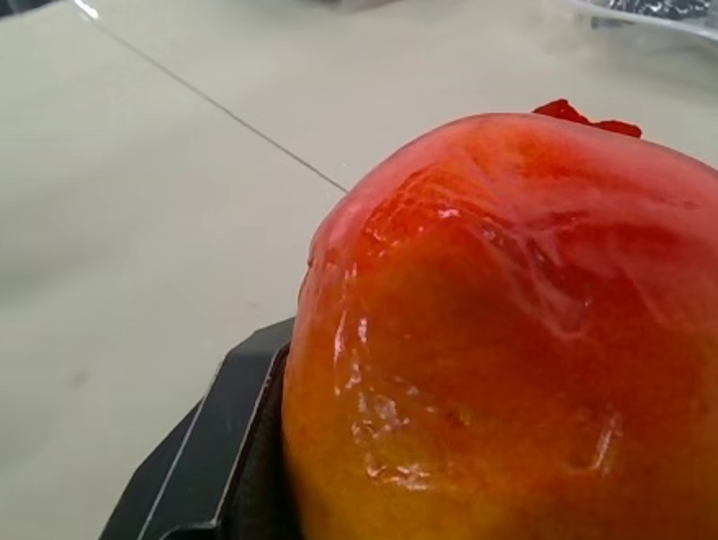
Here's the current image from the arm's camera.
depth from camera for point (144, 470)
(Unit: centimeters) 6.3 centimeters.
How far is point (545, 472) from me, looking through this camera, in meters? 0.055 meters.
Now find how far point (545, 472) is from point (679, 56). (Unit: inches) 12.0 inches.
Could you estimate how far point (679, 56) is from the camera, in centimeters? 29.9 centimeters.
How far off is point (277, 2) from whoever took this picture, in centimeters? 46.2 centimeters.
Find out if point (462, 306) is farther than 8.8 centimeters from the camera No.
